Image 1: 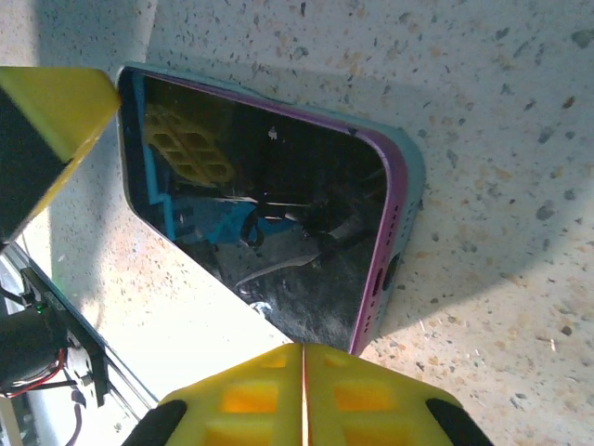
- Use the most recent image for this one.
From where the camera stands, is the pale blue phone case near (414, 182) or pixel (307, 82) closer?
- It's the pale blue phone case near (414, 182).
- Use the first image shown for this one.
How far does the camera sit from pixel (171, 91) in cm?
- Pixel (171, 91) sits about 14.0 cm away.
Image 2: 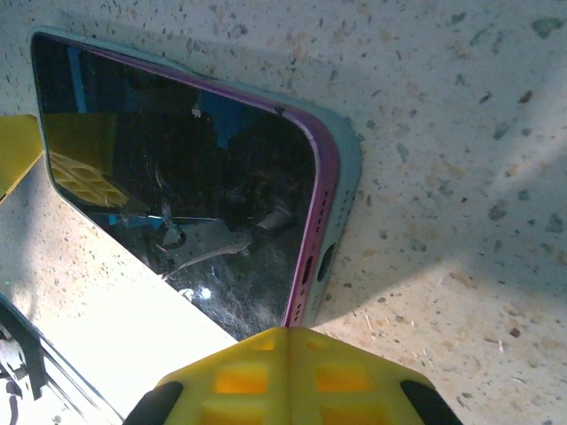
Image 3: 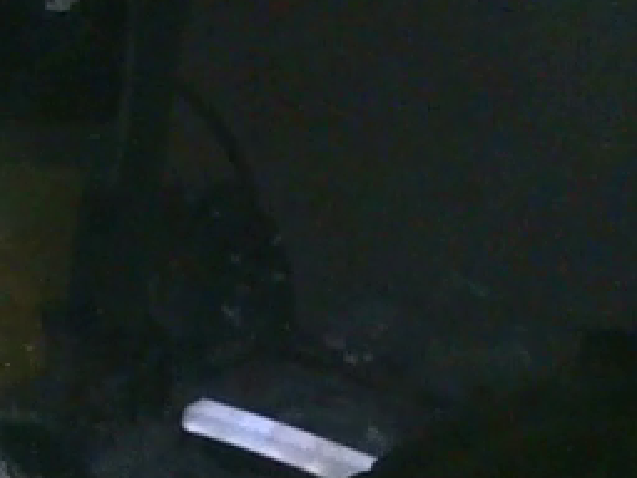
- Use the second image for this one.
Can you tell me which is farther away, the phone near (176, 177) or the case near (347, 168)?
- The phone is more distant.
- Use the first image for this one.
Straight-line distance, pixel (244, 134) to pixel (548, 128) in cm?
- Close to 8.2 cm.
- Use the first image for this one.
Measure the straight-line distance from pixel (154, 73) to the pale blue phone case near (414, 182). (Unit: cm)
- roughly 11.4 cm
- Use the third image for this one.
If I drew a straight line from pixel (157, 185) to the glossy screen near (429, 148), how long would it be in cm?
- About 2.8 cm, straight-line.
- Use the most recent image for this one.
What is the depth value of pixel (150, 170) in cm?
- Roughly 9.8 cm.
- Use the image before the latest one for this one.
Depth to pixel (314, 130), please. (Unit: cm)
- Roughly 7.7 cm.
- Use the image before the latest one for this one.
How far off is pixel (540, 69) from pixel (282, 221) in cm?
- The distance is about 6.1 cm.
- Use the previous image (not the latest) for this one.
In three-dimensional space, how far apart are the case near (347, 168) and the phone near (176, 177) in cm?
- 5.7 cm
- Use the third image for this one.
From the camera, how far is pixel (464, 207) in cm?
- Maybe 8.4 cm.
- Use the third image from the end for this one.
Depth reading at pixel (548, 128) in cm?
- Roughly 7.5 cm from the viewpoint.
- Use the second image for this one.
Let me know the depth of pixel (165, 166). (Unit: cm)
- Roughly 11.3 cm from the viewpoint.
